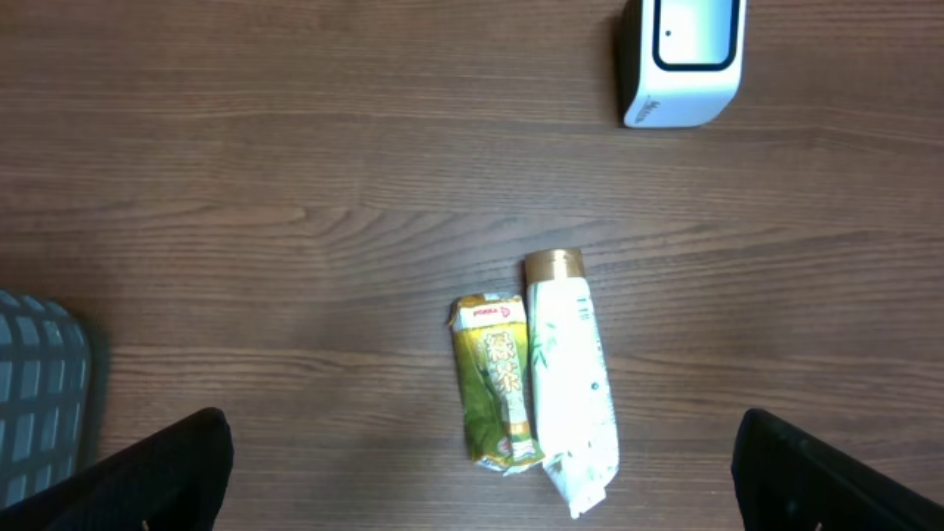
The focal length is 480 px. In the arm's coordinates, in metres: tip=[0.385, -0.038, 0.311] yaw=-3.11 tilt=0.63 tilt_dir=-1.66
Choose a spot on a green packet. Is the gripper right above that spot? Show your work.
Green packet: pixel (490, 322)
Going straight down, the gripper lands at: (439, 369)
Gap right in the image ≈ 0.038 m
Gap up in the image ≈ 0.038 m
Image right, in the arm's axes = (cos(yaw), sin(yaw)) = (cos(-3.11), sin(-3.11)) = (-1.000, -0.032)
Image up, in the arm's axes = (-sin(yaw), cos(yaw)) = (0.032, -1.000)
Move = gap right · image right + gap up · image up = 0.038 · (-1.000, -0.032) + 0.038 · (0.032, -1.000) = (-0.037, -0.039) m
Target = tip + move = (0.385, -0.038) + (-0.037, -0.039) = (0.348, -0.077) m
Length of the move = √((-0.037)² + (-0.039)²) = 0.054 m
Lined up (within 0.02 m)? 0.054 ≥ 0.02, so no
